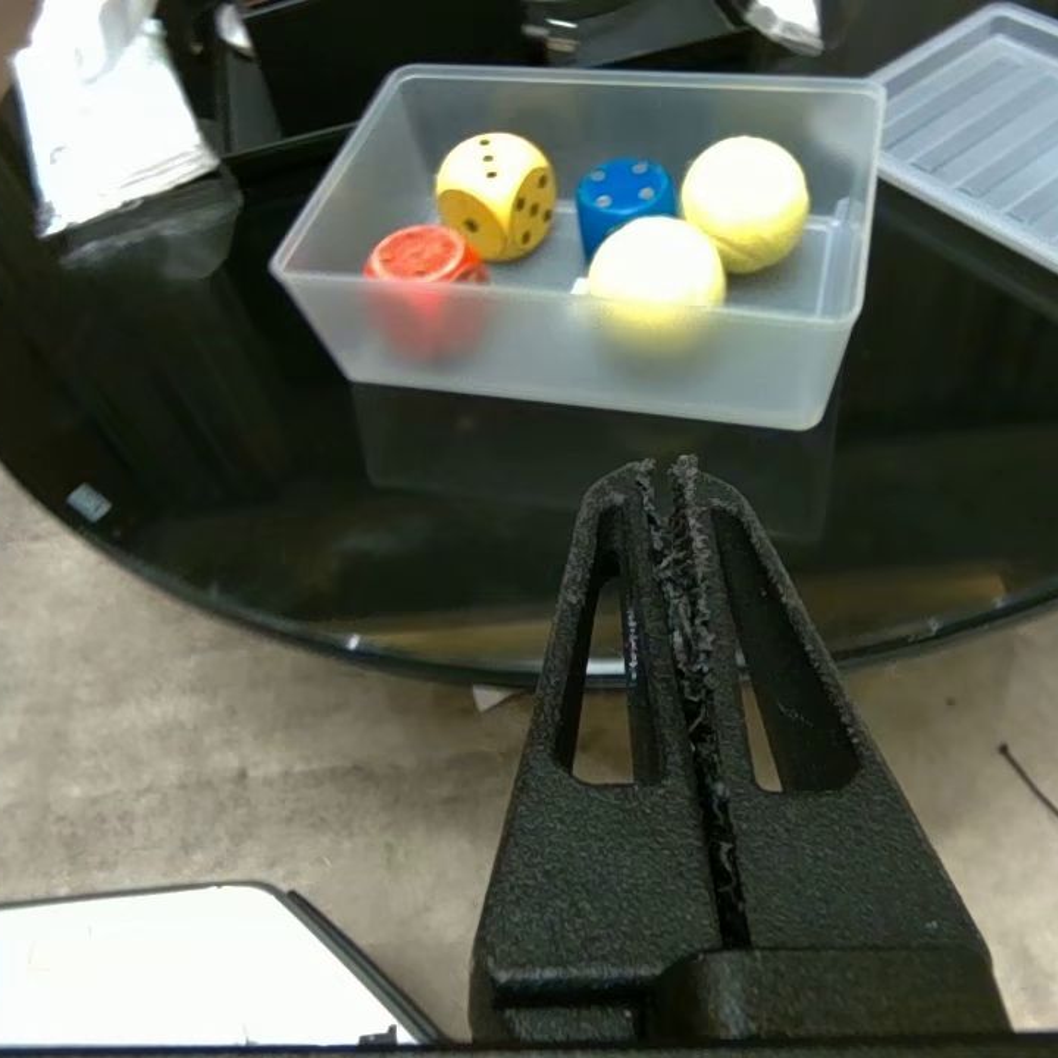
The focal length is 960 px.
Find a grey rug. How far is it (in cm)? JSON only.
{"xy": [106, 747], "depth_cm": 84.7}
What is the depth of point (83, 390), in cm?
50.7
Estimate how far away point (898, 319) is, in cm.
47.2
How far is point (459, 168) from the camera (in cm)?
49.1
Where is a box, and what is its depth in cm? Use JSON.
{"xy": [753, 372], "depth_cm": 39.4}
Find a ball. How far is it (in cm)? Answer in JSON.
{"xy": [747, 185], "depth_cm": 44.3}
